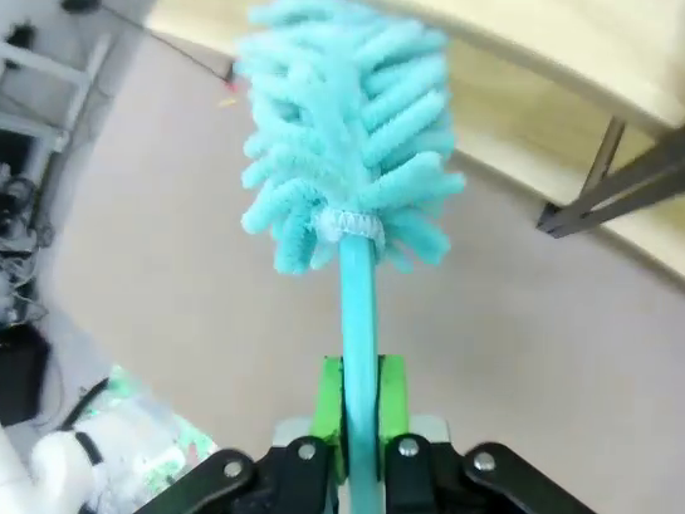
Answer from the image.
Depth to the spot at (476, 361), please. Use metres.

Approx. 0.439 m.

Which has the lower depth value, the fluffy teal duster located at (347, 140) or the spot at (219, 9)?

The fluffy teal duster located at (347, 140).

Please tell me whether the spot at (170, 69) or the spot at (201, 455) is farther from the camera.

The spot at (201, 455).

What distance separates the spot at (518, 44) from the camera? Use metres.

Approx. 0.109 m.

Need the farther of the spot at (187, 176) and the spot at (101, 371) from the camera.

The spot at (101, 371).

need distance the fluffy teal duster located at (347, 140) to the spot at (518, 44)
Use metres.

Approx. 0.055 m.

Based on this photo, what's the distance between the spot at (219, 9) and the spot at (187, 176)? Use metres.

Approx. 0.244 m.

